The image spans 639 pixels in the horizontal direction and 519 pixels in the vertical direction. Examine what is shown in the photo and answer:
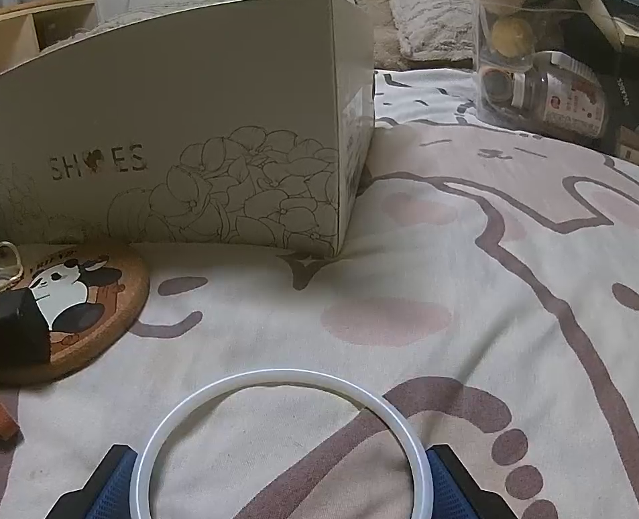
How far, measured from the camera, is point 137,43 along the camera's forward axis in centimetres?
14.8

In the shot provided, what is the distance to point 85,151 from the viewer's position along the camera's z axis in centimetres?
17.8

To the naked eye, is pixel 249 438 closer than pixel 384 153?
Yes

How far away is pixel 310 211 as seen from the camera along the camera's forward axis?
17.9 cm

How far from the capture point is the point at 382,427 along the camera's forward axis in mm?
109

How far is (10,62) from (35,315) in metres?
1.229

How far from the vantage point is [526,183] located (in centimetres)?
28.2

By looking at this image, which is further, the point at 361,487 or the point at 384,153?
the point at 384,153

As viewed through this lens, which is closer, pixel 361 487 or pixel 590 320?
pixel 361 487

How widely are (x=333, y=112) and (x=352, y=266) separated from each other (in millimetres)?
67

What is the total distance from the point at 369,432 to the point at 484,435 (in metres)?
0.035

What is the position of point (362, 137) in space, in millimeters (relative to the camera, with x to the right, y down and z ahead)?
(28, -78, 257)

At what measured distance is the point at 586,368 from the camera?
12.6 cm

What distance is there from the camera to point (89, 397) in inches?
4.75

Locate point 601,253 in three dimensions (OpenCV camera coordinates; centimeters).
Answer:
(16.1, -1.2, 19.8)

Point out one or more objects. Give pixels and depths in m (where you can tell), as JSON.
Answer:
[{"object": "black block", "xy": [13, 330], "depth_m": 0.118}, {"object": "patterned bedspread", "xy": [580, 350], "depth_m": 0.134}, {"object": "panda coaster", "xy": [77, 310], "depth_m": 0.154}, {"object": "cream shoe box", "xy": [171, 129], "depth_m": 0.168}, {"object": "white ring", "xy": [281, 497]}, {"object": "clear plastic bin", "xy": [600, 62]}]

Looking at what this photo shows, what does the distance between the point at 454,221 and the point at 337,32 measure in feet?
0.388

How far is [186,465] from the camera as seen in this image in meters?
0.098
